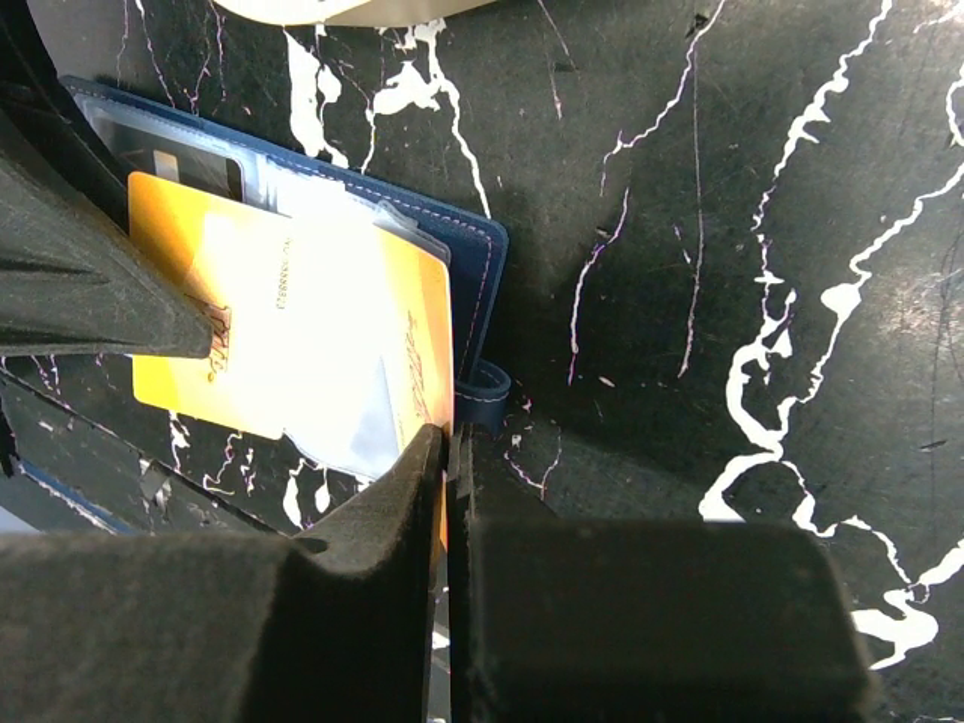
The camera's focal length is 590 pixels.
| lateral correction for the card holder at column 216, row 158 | left |
